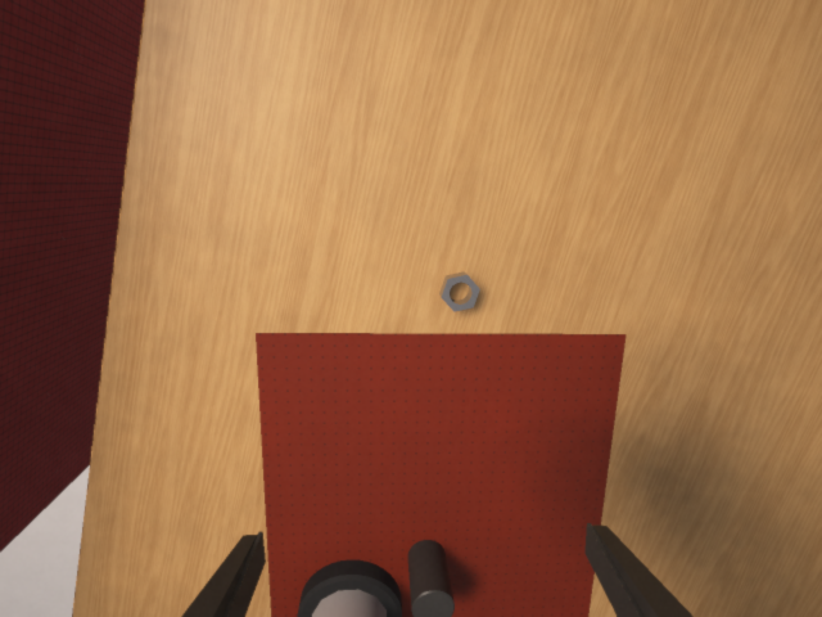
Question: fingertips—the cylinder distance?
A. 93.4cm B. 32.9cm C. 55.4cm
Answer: B

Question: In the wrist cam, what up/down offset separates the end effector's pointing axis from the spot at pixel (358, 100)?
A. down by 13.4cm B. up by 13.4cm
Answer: B

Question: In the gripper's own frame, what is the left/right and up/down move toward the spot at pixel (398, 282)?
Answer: Left by 0.8cm, up by 0.7cm.

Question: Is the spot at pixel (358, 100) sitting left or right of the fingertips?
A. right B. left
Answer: B

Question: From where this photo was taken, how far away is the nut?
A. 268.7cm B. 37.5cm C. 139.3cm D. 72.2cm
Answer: B

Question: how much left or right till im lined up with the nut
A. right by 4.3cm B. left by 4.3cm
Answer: A

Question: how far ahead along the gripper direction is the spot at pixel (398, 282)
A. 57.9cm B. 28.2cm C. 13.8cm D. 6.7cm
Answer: B

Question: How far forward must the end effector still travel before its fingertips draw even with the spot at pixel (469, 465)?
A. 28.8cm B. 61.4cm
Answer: A

